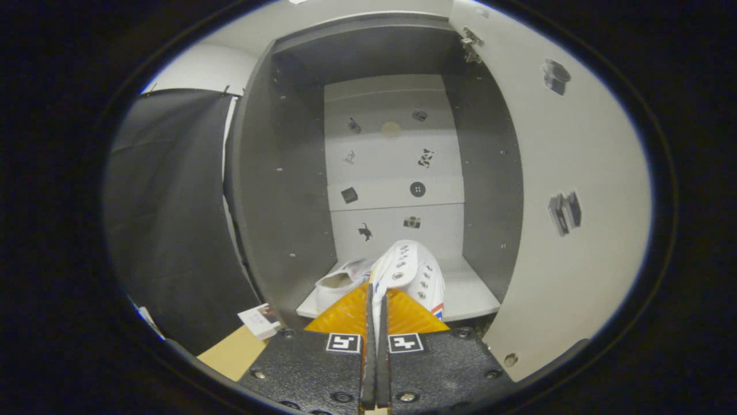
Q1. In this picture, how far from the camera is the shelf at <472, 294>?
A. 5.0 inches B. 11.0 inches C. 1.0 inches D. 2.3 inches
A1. B

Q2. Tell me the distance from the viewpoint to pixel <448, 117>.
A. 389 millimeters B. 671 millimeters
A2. A

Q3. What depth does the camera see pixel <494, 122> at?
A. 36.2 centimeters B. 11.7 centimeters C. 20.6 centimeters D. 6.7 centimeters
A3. C

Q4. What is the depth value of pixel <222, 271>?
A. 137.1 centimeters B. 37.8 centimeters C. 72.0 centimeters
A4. C

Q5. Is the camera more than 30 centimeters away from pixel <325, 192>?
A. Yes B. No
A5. A

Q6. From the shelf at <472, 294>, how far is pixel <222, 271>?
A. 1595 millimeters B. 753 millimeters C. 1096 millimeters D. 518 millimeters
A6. C

